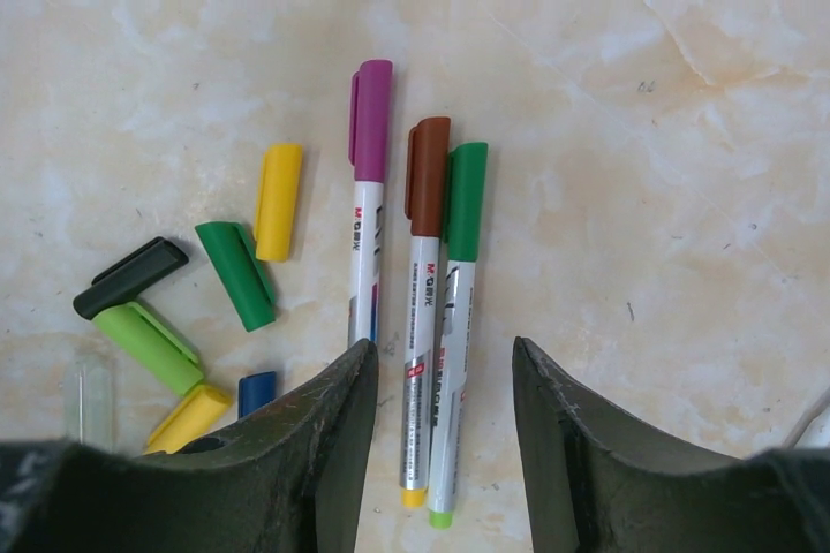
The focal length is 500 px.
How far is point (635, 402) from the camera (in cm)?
19.1
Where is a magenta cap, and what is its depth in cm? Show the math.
Pixel: (371, 80)
Edge pixels: (365, 180), (373, 60)
Size in the image = sqrt((373 - 365)**2 + (180 - 60)**2) = 120 px
Real size ~ 4.1 cm
Distance = focal length * real size / size in the image = 500 * 4.1 / 120 = 17.1 cm
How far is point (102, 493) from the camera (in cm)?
3.7
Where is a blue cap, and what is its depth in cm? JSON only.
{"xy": [256, 386], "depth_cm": 17.8}
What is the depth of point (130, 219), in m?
0.183
